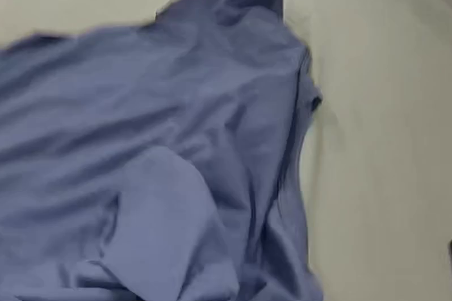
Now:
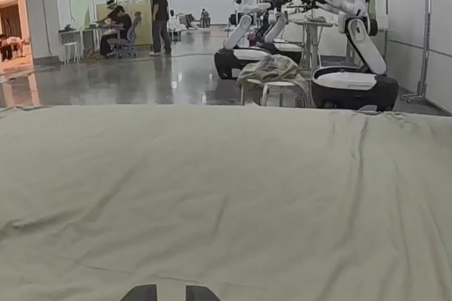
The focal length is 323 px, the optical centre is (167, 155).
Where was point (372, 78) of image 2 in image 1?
out of view
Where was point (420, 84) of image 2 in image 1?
out of view
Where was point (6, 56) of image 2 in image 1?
out of view
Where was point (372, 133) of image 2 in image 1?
out of view
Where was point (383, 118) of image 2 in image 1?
out of view
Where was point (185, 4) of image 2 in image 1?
out of view
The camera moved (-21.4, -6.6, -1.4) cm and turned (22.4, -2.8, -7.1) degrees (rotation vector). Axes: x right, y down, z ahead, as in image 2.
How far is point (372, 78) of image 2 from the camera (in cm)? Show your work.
In image 1: out of view, so can't triangulate
Depth by eye ≈ 214.0 cm
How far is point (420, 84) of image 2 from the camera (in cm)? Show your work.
In image 1: out of view, so can't triangulate
Depth by eye ≈ 266.1 cm
